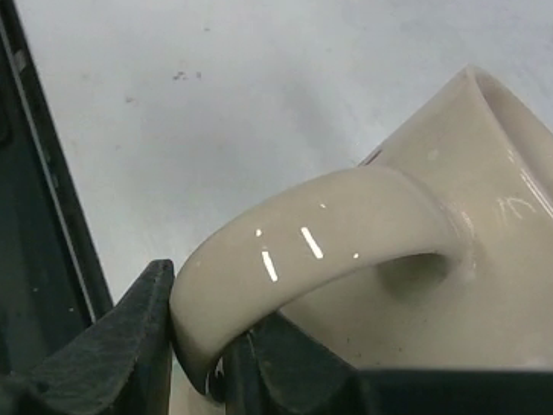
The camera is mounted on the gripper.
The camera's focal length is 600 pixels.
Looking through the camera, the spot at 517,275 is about 11.3 cm away.
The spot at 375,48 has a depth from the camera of 42.2 cm.
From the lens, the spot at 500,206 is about 11.4 cm away.
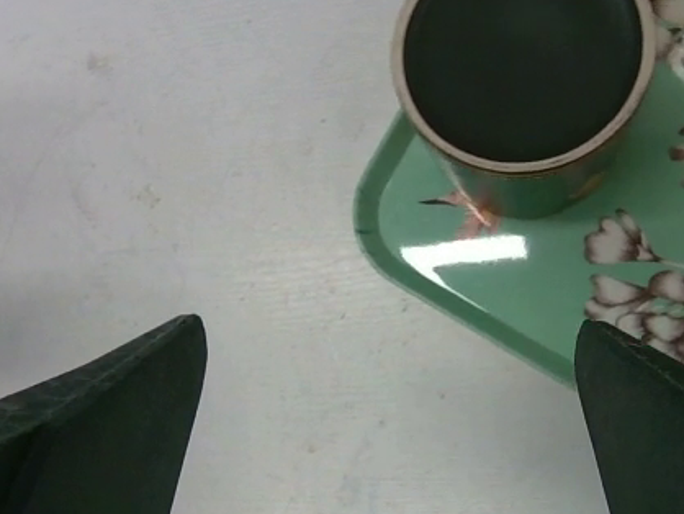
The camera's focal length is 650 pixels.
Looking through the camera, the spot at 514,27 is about 24.6 cm away.
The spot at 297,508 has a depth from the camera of 37.1 cm.
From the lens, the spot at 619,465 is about 11.7 cm away.
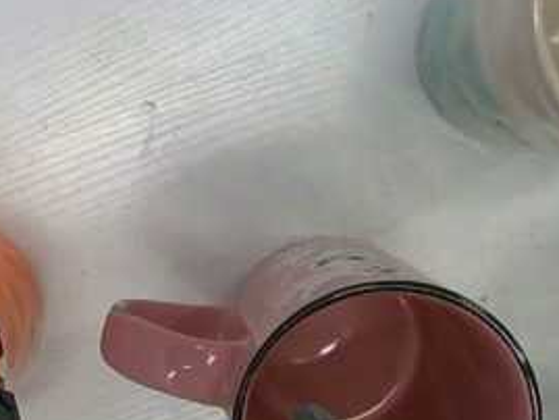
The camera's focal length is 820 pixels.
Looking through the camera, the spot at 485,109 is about 27.2 cm away.
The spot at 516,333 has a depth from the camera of 35.4 cm.
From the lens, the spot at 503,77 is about 23.7 cm away.
